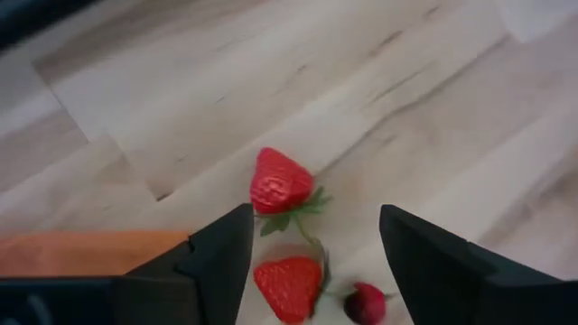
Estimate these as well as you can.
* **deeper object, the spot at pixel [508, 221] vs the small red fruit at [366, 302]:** the spot at pixel [508, 221]
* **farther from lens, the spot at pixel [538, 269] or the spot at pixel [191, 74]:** the spot at pixel [538, 269]
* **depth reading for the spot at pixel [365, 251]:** 174 mm
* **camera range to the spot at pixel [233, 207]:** 160 mm
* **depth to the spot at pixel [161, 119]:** 151 mm
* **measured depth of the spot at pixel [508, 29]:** 184 mm
